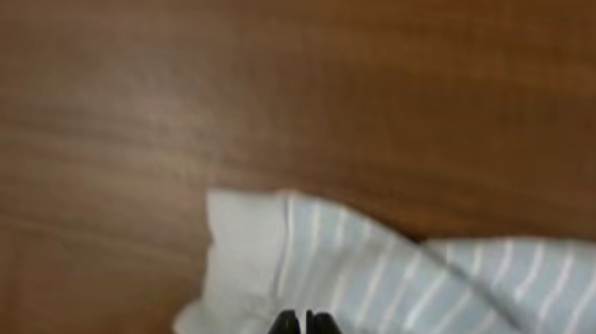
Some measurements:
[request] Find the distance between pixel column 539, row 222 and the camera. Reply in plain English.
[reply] Looks like 15.5 cm.
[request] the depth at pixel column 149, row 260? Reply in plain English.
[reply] That's 19.3 cm.
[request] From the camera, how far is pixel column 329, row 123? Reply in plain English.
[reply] Approximately 17.8 cm.
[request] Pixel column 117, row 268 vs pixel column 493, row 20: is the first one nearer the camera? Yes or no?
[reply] no
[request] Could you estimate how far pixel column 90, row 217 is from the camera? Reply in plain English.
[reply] It's roughly 20.2 cm from the lens.
